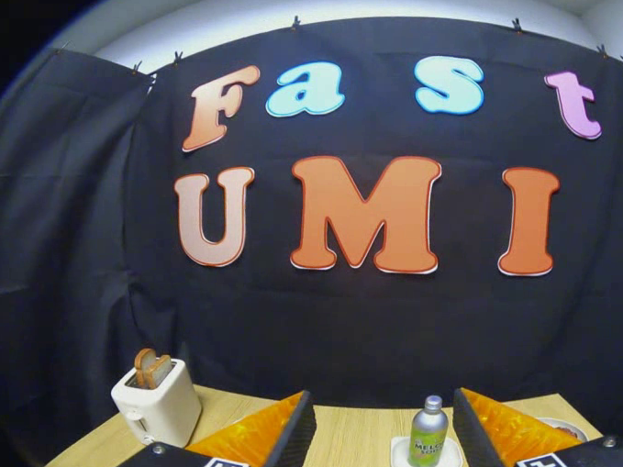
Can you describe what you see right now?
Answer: I see a wooden table with a white toaster and a green-labelled bottle on it, in front of a black curtain with large letters reading "Fast UMI", and my orange gripper fingers are at the bottom of the view.
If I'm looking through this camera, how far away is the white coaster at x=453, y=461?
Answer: 14 in
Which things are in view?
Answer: A toaster with bread, a bottle, a wooden table, a black curtain, large colourful letters and my gripper fingers.
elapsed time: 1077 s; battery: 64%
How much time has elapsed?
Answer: 1077 seconds
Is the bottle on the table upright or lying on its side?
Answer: The bottle is upright.
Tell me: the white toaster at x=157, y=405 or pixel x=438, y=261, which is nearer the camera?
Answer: The white toaster at x=157, y=405
